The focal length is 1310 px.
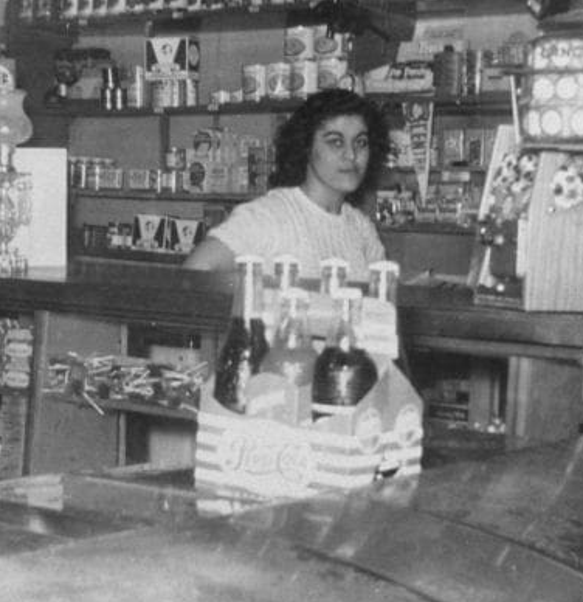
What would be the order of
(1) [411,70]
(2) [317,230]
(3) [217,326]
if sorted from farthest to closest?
(1) [411,70]
(2) [317,230]
(3) [217,326]

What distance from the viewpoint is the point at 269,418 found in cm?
135

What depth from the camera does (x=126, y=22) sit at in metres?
6.20

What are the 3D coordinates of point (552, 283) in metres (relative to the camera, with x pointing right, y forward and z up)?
(0.43, 2.17, 0.03)

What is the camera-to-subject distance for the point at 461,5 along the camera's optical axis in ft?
17.6

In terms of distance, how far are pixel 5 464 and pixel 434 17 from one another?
120 inches

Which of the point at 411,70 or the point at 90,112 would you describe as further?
the point at 90,112

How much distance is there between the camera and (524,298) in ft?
7.25

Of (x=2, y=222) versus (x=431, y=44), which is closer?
(x=2, y=222)

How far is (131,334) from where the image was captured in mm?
3321

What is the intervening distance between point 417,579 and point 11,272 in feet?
9.32

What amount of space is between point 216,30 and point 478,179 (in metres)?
1.63

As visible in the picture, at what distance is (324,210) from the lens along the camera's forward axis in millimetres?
4181

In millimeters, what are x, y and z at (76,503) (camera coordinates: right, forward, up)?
(-214, 1304, -202)

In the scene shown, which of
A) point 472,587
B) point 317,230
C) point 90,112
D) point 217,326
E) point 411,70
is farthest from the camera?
point 90,112

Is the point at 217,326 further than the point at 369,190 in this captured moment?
No

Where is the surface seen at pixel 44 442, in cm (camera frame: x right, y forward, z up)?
(-60, 318, -35)

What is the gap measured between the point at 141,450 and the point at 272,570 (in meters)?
2.45

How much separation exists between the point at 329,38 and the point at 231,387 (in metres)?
4.15

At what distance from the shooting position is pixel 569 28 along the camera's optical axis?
1581mm

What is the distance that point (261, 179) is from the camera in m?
5.69

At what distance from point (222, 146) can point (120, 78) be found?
2.48ft

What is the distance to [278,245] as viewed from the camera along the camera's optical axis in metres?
3.90
